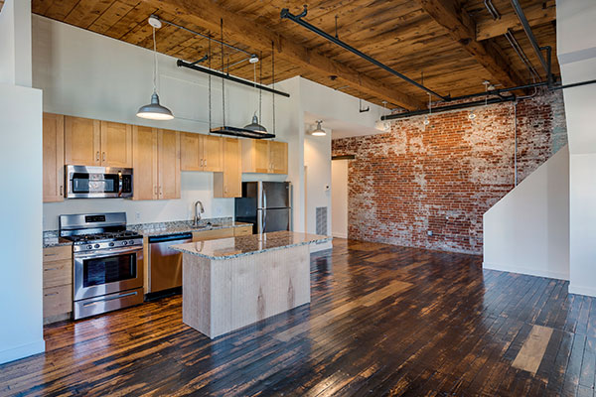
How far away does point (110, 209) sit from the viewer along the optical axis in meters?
4.68

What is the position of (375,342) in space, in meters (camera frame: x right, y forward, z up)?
(0.76, 3.26, -1.41)

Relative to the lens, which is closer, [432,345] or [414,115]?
[432,345]

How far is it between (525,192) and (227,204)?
539 cm

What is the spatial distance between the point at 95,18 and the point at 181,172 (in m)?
2.30

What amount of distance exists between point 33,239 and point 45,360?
1075mm

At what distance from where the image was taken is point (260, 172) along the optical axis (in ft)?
20.4

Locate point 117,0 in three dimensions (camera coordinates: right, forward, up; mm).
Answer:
(-2029, 3756, 2230)

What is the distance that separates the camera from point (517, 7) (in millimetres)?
3104

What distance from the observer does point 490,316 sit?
394 centimetres

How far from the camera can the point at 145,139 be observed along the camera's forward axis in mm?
4707

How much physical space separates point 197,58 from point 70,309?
403 cm

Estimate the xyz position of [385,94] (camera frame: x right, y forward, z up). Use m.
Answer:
(1.85, 7.03, 2.19)

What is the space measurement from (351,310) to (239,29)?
3.77 metres

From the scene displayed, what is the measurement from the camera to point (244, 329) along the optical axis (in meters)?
3.59

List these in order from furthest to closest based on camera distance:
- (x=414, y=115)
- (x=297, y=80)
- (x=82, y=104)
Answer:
(x=414, y=115)
(x=297, y=80)
(x=82, y=104)

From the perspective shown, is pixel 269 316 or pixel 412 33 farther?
pixel 412 33

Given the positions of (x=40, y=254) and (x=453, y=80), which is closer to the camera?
(x=40, y=254)

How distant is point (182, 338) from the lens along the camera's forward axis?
11.0ft

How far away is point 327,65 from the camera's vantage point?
5562 mm

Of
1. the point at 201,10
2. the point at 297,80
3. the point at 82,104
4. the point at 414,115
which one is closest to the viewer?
the point at 201,10

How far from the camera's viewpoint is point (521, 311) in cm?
414

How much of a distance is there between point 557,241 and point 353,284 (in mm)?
3584
